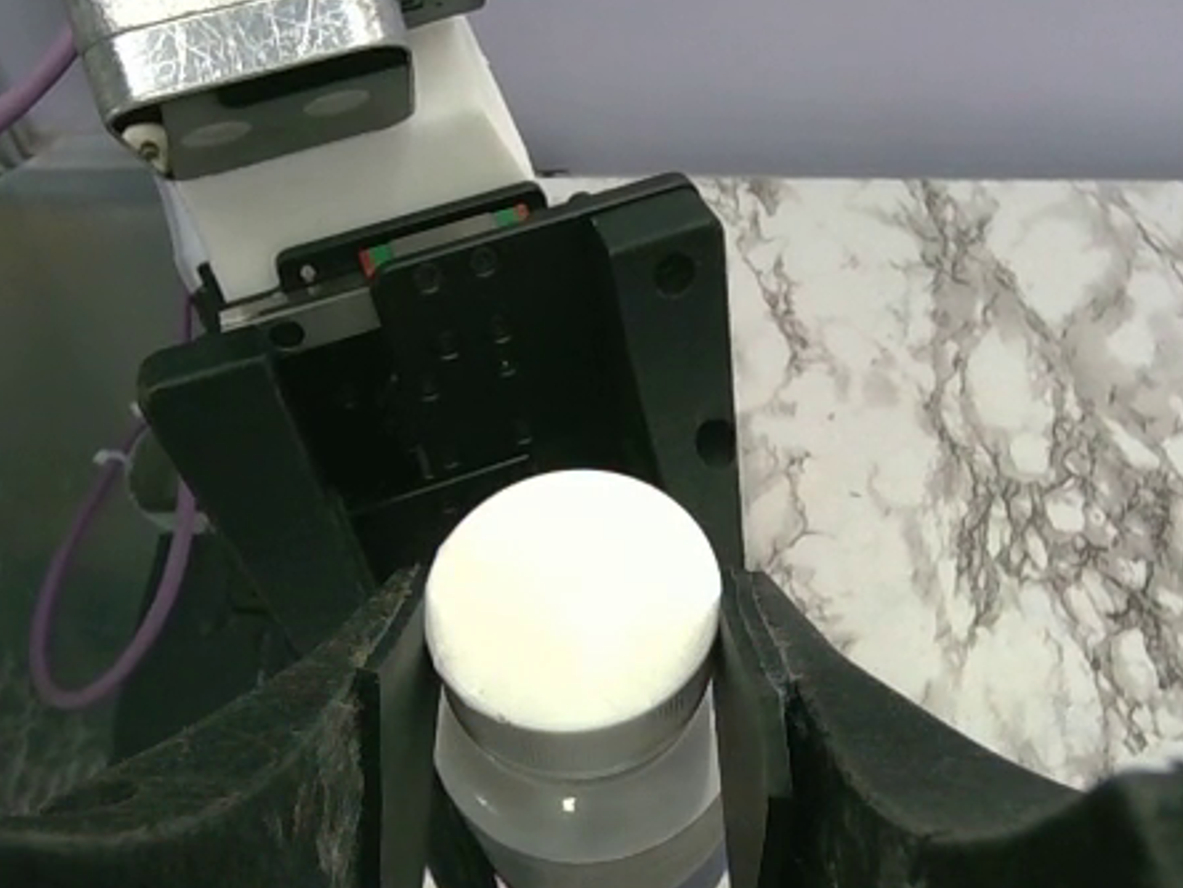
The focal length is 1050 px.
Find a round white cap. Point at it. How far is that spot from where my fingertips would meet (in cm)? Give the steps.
Where the fingertips would meet: at (581, 588), depth ≈ 14.9 cm
Round white cap: at (575, 588), depth ≈ 13.4 cm
Forward = object depth − fingertip depth = 13.4 − 14.9 = -1.5 cm
Right of the fingertips ≈ 0.0 cm
Down from the fingertips ≈ -0.2 cm
Total distance = √(forward² + right² + down²) = √((-1.5)² + 0.0² + (-0.2)²) = 1.5 cm
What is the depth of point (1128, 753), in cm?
49.5
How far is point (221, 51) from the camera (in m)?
0.134
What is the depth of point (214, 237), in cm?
18.0
